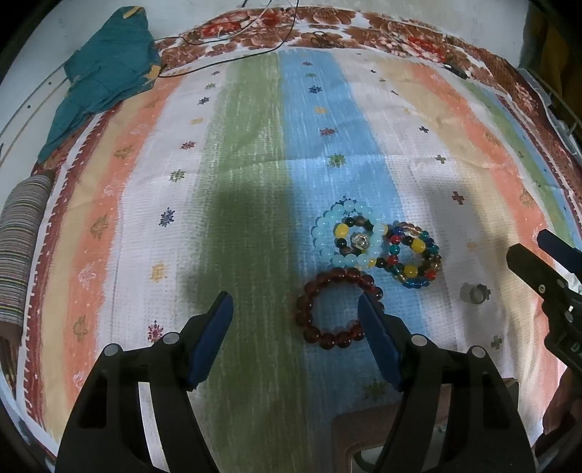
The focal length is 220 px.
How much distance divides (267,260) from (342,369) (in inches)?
4.39

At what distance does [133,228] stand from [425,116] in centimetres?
44.6

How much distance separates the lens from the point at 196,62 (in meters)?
0.401

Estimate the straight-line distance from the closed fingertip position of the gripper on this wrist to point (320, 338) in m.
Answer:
0.057

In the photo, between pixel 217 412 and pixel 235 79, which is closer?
pixel 217 412

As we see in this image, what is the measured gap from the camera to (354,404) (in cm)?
14.0

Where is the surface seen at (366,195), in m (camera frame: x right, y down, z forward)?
(0.074, -0.046, 0.219)

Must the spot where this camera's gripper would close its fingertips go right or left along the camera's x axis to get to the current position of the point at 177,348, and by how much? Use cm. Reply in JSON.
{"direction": "left", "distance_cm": 4.4}

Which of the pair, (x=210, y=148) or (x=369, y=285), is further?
(x=210, y=148)

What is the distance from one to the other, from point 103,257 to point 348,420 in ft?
0.995

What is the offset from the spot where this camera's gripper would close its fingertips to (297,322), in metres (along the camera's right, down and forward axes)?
(0.002, 0.031, 0.038)

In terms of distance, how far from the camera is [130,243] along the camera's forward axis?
0.199 meters

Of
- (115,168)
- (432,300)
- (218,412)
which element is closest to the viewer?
(218,412)

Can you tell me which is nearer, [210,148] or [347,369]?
[347,369]

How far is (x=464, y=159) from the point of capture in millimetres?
239

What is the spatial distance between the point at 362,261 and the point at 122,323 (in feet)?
0.793

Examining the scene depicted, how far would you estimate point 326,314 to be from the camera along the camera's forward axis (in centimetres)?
17.3

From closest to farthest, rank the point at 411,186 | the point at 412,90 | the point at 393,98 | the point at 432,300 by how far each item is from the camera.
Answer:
the point at 432,300 → the point at 411,186 → the point at 393,98 → the point at 412,90

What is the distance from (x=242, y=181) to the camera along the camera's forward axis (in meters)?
0.229

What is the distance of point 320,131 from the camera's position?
10.30 inches

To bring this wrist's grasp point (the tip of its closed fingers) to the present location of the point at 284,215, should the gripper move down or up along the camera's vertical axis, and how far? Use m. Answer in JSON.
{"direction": "up", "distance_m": 0.058}

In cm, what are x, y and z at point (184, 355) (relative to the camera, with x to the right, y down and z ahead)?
(-4.1, 4.3, 6.7)

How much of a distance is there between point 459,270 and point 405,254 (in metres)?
0.067

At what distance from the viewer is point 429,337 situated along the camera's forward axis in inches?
6.28

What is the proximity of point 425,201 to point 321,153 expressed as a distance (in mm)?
129

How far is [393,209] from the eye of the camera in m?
0.211

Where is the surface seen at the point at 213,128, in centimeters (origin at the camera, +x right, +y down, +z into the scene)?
(-11.4, -15.6, 27.1)
